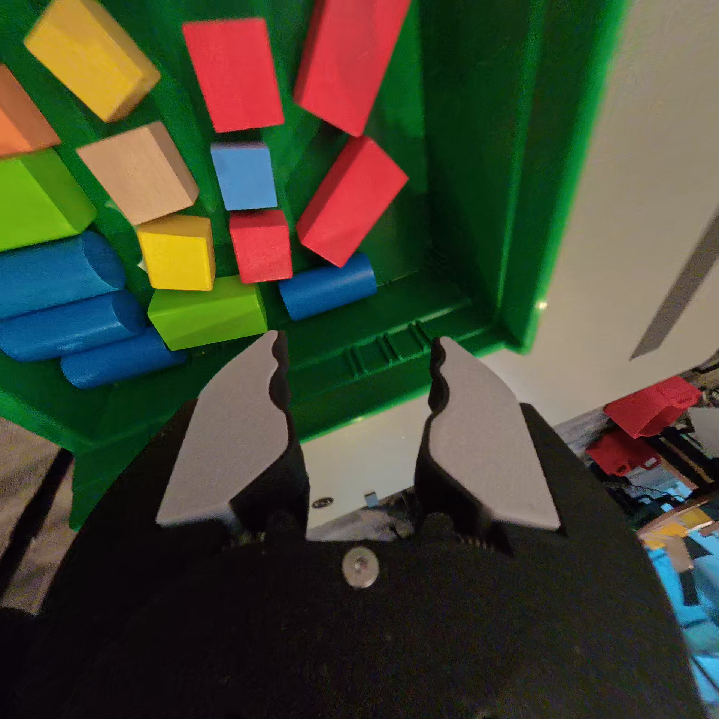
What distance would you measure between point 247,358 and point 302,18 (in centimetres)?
15.3

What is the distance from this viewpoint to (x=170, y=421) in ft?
0.262

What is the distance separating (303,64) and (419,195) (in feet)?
0.308

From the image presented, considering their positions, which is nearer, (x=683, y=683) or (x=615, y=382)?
(x=683, y=683)

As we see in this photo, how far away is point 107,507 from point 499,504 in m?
0.080

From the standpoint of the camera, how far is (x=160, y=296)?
17.9 cm

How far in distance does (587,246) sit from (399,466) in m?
0.353

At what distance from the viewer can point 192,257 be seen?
0.155m

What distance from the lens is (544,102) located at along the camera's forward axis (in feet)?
0.347

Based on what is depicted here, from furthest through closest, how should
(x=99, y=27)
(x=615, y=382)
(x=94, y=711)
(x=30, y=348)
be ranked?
1. (x=615, y=382)
2. (x=30, y=348)
3. (x=99, y=27)
4. (x=94, y=711)

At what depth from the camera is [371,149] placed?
0.147 metres

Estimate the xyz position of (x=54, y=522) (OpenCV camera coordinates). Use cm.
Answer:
(-144.4, 77.3, 143.0)

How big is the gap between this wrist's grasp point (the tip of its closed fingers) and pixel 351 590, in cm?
10.7

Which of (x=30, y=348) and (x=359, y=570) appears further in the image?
(x=30, y=348)

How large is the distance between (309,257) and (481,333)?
4.85 inches

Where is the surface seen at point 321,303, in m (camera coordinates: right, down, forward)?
(-0.025, -0.037, 0.198)

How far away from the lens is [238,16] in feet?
0.418

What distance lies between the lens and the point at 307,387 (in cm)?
19.0

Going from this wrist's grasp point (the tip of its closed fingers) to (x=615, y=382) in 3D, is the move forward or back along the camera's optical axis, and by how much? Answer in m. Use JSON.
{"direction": "forward", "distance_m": 0.330}

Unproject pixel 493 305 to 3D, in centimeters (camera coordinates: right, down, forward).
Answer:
(8.1, -3.3, 18.2)

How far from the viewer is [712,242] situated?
315mm

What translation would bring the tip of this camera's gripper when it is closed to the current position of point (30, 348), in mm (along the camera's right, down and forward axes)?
(-179, 4, 20)

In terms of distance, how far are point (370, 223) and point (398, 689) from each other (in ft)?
0.582

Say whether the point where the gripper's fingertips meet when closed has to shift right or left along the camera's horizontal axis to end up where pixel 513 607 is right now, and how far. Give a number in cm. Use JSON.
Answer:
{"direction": "right", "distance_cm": 2.3}

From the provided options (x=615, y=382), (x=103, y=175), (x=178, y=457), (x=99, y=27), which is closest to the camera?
(x=178, y=457)

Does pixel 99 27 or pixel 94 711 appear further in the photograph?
pixel 99 27

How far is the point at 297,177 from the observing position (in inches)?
6.74
